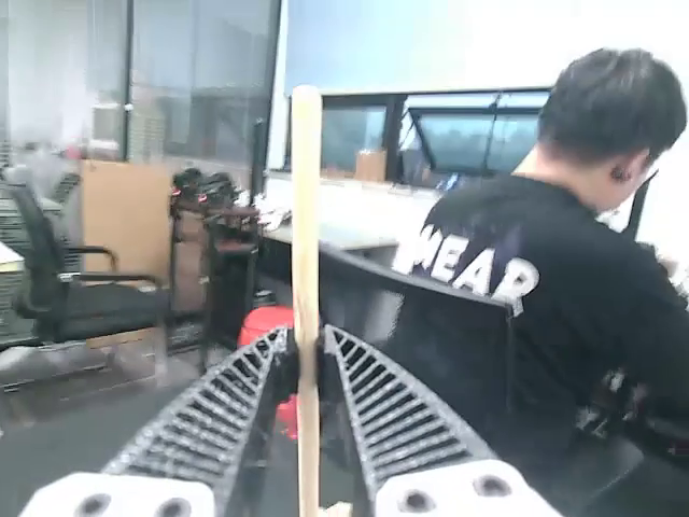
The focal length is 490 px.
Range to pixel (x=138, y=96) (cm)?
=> About 292 centimeters
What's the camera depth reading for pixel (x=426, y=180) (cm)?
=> About 281 centimeters
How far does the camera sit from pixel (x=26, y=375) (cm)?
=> About 193 centimeters
